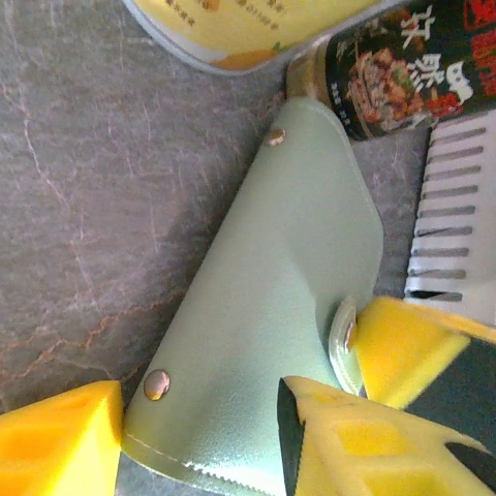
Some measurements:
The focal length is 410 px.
So is the spice bottle @ (427, 62) left of the fingers, or right of them? -> Right.
Tell me the gap between the fingertips and the can @ (222, 36). -> 88 millimeters.
